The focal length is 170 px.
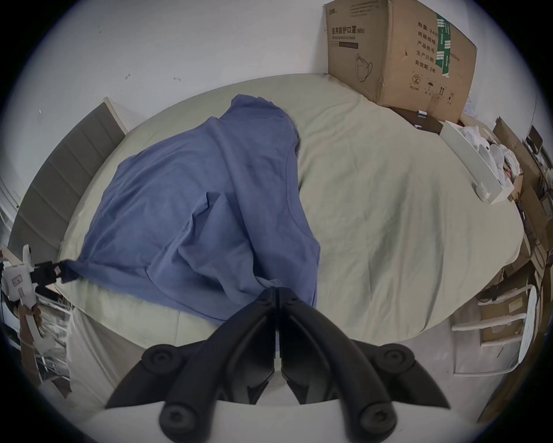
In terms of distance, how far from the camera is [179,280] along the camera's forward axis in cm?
18.3

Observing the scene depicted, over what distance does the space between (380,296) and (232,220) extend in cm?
20.3

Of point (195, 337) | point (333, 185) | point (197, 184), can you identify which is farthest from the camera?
point (197, 184)

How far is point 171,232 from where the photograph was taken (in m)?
0.228

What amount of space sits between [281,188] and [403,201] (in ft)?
0.636

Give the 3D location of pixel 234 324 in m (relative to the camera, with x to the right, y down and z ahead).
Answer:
(-0.020, 0.048, 0.066)

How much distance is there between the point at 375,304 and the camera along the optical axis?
0.149 meters

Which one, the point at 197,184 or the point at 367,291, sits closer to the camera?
the point at 367,291

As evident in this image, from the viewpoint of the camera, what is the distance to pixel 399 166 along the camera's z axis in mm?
248

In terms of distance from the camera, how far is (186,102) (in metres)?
0.695

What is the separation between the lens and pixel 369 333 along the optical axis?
0.440 feet

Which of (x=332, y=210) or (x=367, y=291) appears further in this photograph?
(x=332, y=210)

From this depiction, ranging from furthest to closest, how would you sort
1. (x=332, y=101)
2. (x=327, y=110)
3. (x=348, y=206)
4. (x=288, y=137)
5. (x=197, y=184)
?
(x=332, y=101)
(x=327, y=110)
(x=288, y=137)
(x=197, y=184)
(x=348, y=206)

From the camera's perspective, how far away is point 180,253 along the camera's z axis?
0.194 m

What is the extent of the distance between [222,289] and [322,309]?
0.114m

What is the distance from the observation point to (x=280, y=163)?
26.1 cm

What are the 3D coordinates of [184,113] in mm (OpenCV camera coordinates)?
(-409, -485, 566)

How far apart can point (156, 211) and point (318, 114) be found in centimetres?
43.2

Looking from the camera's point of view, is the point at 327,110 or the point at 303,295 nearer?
the point at 303,295

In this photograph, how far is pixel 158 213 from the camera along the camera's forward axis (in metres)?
0.252

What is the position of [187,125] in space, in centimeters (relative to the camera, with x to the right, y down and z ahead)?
(-30.7, -33.0, 45.8)

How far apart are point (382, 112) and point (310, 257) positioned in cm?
52.3

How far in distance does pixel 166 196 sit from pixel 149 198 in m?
0.055
